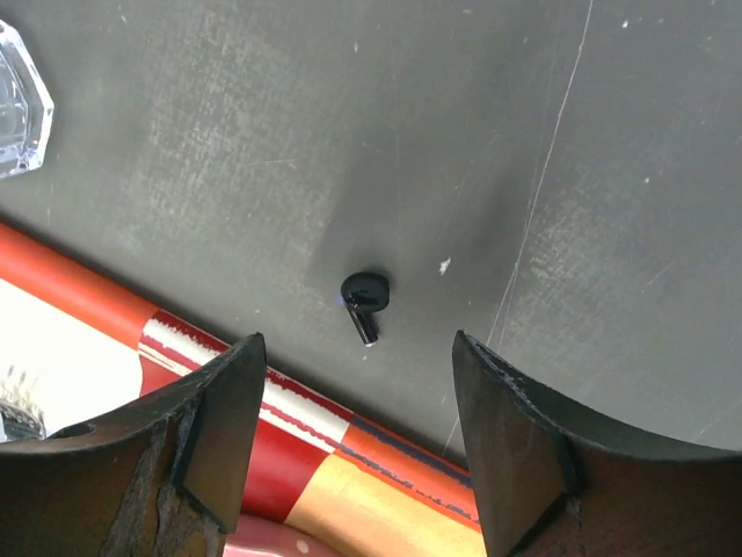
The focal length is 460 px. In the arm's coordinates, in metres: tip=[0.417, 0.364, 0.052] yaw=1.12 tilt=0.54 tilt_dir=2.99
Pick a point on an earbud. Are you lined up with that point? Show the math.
Earbud: at (364, 290)
Spot straight below the gripper: (369, 317)
Error right in the image: about -0.002 m
Error up in the image: about 0.011 m
Image right, in the arm's axes = (cos(yaw), sin(yaw)) = (cos(1.12), sin(1.12)) = (0.436, 0.900)
Image up, in the arm's axes = (-sin(yaw), cos(yaw)) = (-0.900, 0.436)
Move = error right * image right + error up * image up = -0.002 * (0.436, 0.900) + 0.011 * (-0.900, 0.436) = (-0.011, 0.003) m
Goal = tip + move = (0.417, 0.364) + (-0.011, 0.003) = (0.406, 0.367) m
Distance to move = sqrt((-0.011)^2 + 0.003^2) = 0.011 m
Lined up (within 0.02 m)? 0.011 < 0.02, so yes
